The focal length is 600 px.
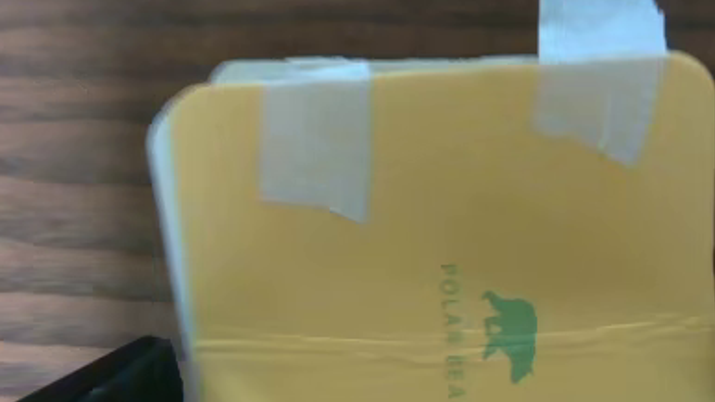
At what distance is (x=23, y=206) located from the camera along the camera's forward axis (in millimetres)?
124

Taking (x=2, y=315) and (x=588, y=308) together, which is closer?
(x=588, y=308)

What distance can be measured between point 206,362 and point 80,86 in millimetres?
57

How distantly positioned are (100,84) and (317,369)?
66 mm

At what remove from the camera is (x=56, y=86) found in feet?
0.391

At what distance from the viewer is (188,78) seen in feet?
0.369

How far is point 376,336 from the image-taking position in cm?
8.9

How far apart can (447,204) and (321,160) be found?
0.019 meters

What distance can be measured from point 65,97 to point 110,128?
0.010 metres

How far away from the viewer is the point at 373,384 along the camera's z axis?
90 mm

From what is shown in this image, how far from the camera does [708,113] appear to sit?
7.6cm

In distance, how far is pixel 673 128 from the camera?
0.251ft

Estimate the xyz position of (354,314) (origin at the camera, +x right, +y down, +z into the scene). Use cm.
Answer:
(0.0, 1.6, 9.0)

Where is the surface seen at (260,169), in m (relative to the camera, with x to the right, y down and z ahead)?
(-0.014, -0.005, 0.092)

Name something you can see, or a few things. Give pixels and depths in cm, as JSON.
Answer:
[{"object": "yellow notepad", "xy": [449, 201], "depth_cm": 8.5}]

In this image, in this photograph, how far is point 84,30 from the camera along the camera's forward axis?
116 mm

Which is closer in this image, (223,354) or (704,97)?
(704,97)

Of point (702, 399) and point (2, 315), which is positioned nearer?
point (702, 399)
